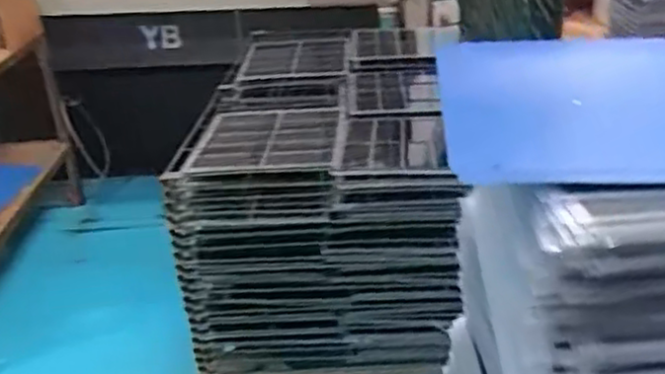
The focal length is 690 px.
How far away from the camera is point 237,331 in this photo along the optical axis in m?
1.48

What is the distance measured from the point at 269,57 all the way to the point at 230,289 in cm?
90.5

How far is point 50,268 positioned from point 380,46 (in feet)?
4.32

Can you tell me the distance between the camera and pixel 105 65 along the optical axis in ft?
8.29

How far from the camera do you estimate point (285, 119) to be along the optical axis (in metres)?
1.59

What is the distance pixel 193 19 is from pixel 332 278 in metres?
1.31

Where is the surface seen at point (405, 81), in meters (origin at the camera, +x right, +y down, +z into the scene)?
(0.184, -0.263, 1.717)

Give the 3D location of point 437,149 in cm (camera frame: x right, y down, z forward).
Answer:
(22.8, -8.1, 148.4)

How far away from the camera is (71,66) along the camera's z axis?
2542mm

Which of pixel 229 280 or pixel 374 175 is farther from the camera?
pixel 229 280

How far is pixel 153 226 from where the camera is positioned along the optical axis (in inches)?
94.20

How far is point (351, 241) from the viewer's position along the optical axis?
53.11 inches

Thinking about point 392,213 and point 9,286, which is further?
point 9,286

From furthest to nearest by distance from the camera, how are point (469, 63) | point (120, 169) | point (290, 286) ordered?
point (120, 169) → point (290, 286) → point (469, 63)

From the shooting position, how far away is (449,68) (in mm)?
563

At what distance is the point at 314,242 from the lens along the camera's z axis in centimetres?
136.0

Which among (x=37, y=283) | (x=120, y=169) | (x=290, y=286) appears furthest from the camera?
(x=120, y=169)

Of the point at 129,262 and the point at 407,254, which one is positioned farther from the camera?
the point at 129,262

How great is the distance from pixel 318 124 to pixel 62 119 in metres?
1.33

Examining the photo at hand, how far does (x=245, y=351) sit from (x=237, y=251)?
248 millimetres

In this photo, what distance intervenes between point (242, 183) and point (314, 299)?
0.29 metres

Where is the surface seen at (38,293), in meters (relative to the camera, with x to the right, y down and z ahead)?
(-0.925, 0.339, 2.353)

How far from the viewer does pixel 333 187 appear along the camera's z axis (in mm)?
1298
